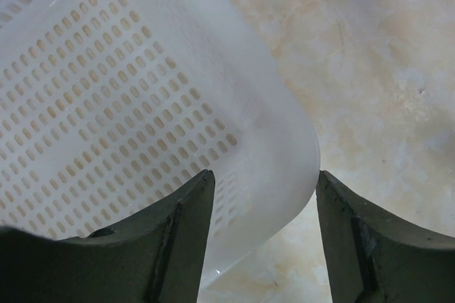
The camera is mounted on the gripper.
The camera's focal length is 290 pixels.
(1) How far to the left or right of where the gripper is pointing is the basket at (107,79) (m)? Use a full sentence.
Solution: Measured left/right from the fingertips, the basket at (107,79) sits 0.131 metres left.
